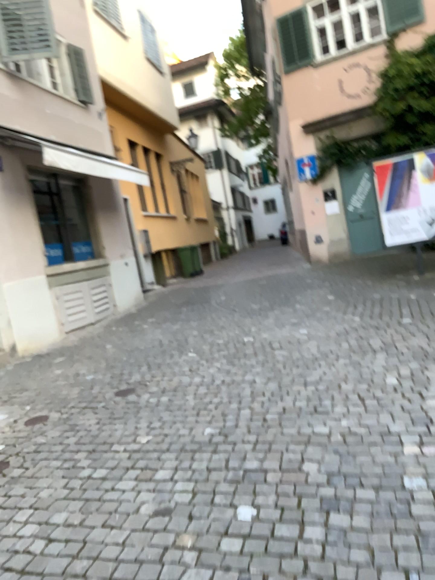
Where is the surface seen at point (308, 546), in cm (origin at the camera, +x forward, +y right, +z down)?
(202, 38, 108)

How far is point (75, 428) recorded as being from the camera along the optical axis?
3.64 metres

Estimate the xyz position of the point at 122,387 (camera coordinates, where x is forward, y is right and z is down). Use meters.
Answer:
(4.45, -0.86, 0.94)

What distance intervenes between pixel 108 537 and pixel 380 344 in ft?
10.3

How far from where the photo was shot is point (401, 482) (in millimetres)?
2412

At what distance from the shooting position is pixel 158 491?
258cm

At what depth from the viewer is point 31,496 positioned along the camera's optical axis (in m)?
2.73

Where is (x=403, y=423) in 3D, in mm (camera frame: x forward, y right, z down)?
(3000, 1147, 860)

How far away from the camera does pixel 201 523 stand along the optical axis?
7.40 feet

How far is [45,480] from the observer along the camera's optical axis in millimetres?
2896

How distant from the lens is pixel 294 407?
11.3 ft

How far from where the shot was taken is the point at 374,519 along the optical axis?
2150mm

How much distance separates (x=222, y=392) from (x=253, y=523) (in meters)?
1.80

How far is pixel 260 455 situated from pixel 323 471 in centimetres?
40

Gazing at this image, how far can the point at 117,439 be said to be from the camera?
332cm
